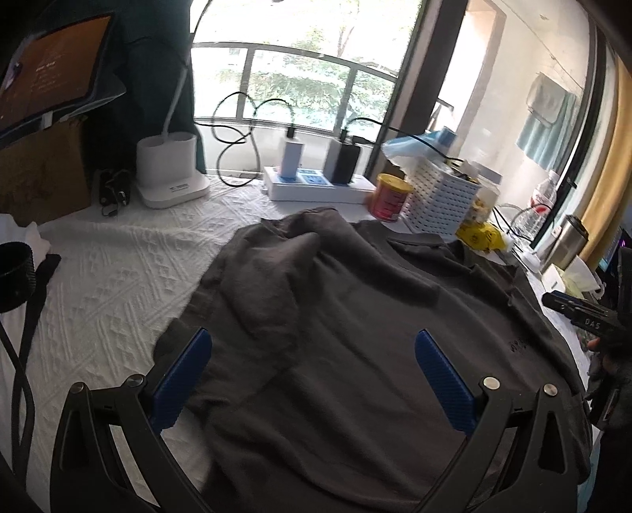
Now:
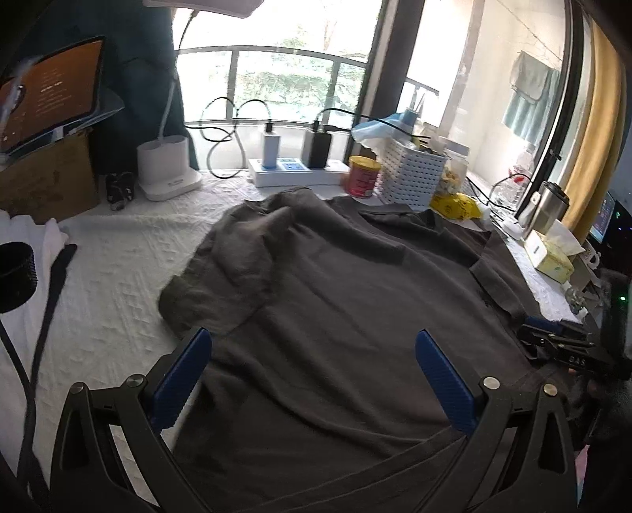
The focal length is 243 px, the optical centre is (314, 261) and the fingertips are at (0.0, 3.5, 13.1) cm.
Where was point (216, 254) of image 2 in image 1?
[227, 291]
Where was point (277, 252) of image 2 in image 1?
[301, 291]
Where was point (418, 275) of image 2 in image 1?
[453, 321]
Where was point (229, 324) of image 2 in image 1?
[246, 389]
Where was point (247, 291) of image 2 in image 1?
[268, 347]
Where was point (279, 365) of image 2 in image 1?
[309, 440]
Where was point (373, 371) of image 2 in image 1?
[409, 437]
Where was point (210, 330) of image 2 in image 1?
[222, 396]
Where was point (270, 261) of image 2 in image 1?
[296, 307]
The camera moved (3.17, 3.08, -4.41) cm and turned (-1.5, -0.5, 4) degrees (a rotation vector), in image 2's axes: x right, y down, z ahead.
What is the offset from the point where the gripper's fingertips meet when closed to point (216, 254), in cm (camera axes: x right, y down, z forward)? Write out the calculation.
Match in image 1: (227, 291)
Lens distortion: small
Without the rotation = (227, 291) rotated by (1.5, 0.5, -4) degrees = (232, 290)
Disparity in y = 290 - 254 = 36 px
Pixels from centre = 290 - 261 = 29 px
Depth = (focal length · move down - pixels from centre · move ahead) / disparity = (243 · 3.08 - 29 · (-4.41)) / 36 = (748.44 - (-127.89)) / 36 = 876.33 / 36 = 24.3 cm
Right of the camera ≈ -10.3 cm
Down from the camera ≈ -0.7 cm
From the fingertips = (right, down, depth) - fingertips = (-10.3, -0.7, 24.3) - (0.0, 3.5, 13.1) = (-10.3, -4.2, 11.2) cm
Would the fingertips close on that exact spot? no
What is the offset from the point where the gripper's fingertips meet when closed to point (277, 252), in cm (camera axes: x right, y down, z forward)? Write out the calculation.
Match in image 1: (301, 291)
Lens distortion: small
Without the rotation = (301, 291) rotated by (1.5, 0.5, -4) degrees = (305, 285)
Disparity in y = 285 - 252 = 33 px
Pixels from centre = 285 - 261 = 24 px
Depth = (focal length · move down - pixels from centre · move ahead) / disparity = (243 · 3.08 - 24 · (-4.41)) / 33 = (748.44 - (-105.84)) / 33 = 854.28 / 33 = 25.9 cm
Right of the camera = (x - centre x) · depth / focal length = (277 - 314) · 25.9 / 243 = -3.9 cm
Down from the camera = (y - centre y) · depth / focal length = (252 - 261) · 25.9 / 243 = -1.0 cm
From the fingertips = (right, down, depth) - fingertips = (-3.9, -1.0, 25.9) - (0.0, 3.5, 13.1) = (-3.9, -4.5, 12.8) cm
Would the fingertips close on that exact spot? no
